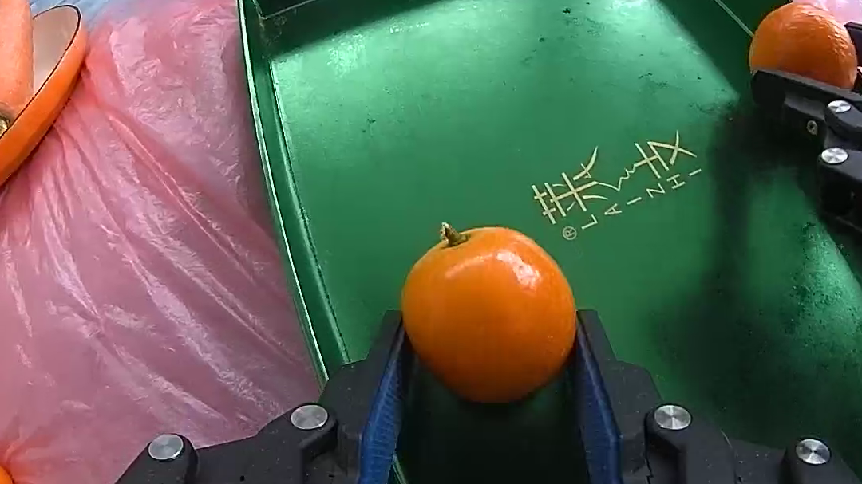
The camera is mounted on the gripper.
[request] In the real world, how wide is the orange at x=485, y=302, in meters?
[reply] 0.040 meters
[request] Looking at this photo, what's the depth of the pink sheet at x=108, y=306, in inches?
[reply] 5.3 inches
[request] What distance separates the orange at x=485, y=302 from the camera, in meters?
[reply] 0.099 meters
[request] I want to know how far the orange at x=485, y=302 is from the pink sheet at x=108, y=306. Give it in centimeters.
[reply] 14.1 centimeters
